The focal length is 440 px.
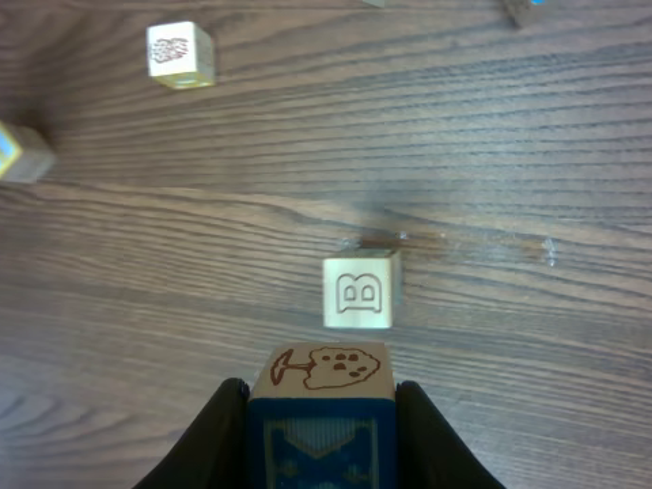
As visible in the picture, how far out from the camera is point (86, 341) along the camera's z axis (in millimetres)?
326

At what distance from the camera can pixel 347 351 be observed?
9.7cm

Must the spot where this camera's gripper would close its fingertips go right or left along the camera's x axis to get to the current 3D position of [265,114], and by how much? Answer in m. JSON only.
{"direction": "left", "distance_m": 0.042}

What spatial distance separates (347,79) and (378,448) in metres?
0.244

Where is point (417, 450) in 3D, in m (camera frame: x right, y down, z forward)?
(0.015, 0.033, 0.069)

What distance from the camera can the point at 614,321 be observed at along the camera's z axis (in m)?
0.251

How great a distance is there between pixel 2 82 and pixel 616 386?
46.5 centimetres

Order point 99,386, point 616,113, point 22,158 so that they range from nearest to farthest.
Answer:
point 616,113 < point 22,158 < point 99,386

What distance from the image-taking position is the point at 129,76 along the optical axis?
308 mm

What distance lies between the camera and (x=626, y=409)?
25.1 centimetres

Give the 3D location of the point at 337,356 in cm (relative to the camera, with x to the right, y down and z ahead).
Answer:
(0.3, 2.4, 9.4)

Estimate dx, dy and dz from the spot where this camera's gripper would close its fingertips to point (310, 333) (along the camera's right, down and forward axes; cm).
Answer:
(-1.2, 2.4, 19.5)

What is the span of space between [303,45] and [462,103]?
0.353 ft

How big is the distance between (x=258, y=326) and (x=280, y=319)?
0.63 inches

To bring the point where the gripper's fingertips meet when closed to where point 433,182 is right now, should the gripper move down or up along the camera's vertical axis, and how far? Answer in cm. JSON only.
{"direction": "up", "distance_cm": 7.2}

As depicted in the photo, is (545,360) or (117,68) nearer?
(545,360)

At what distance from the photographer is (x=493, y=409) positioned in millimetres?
267

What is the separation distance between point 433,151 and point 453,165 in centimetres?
1.4

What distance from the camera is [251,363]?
0.981 feet

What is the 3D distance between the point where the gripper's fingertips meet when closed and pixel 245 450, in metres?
0.032

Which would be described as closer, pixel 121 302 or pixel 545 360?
pixel 545 360

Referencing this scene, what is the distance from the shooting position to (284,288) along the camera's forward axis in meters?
0.292

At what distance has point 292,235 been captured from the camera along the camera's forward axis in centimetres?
28.9

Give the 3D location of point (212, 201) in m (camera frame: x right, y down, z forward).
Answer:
(-0.076, -0.029, 0.299)

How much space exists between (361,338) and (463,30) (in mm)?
200

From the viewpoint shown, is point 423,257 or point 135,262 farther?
point 135,262

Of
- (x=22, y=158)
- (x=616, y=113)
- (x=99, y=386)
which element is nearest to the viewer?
(x=616, y=113)
